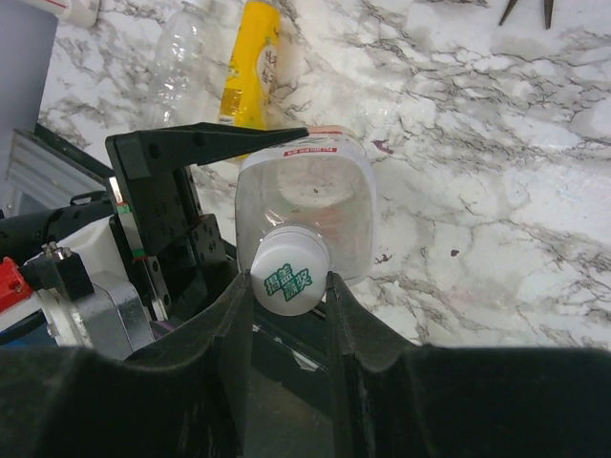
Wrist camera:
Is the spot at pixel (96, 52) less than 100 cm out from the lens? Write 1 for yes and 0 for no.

1

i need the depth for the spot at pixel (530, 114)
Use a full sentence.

Along the camera's viewing axis, the spot at pixel (530, 114) is 37.8 cm out.

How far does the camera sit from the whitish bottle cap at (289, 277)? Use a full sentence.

From the lens, the whitish bottle cap at (289, 277) is about 14.1 cm away.

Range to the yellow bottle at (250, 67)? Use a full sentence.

From the lens, the yellow bottle at (250, 67) is about 39.8 cm away.

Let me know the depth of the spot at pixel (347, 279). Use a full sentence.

In this image, the depth of the spot at pixel (347, 279) is roughly 19.8 cm.

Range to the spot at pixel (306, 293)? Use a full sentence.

From the lens, the spot at pixel (306, 293) is about 14.4 cm away.

